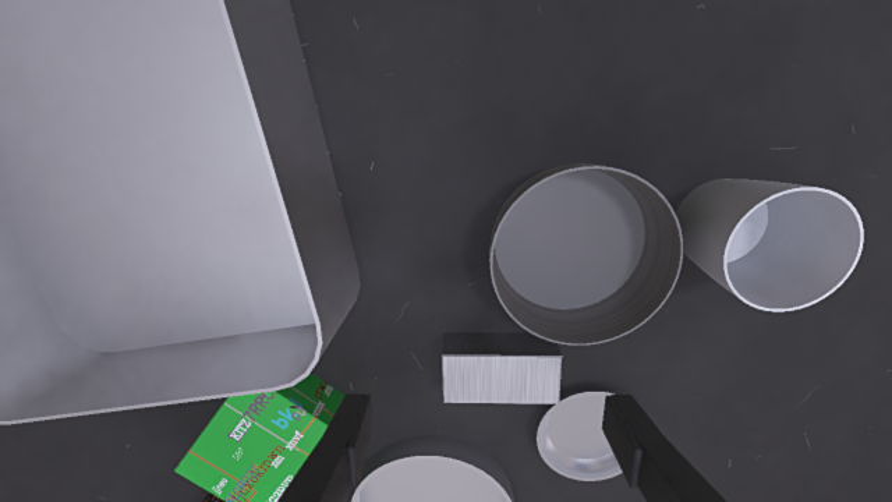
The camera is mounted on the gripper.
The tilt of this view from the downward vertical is 18 degrees.
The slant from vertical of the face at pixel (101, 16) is 90 degrees.
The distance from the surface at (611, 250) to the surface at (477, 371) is 10.7 cm.
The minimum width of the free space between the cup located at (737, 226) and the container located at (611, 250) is 1.0 cm.
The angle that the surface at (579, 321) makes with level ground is 83 degrees.
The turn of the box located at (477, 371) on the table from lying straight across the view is 2 degrees.
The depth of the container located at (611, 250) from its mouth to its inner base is 3.6 cm.
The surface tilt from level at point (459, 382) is 0 degrees.
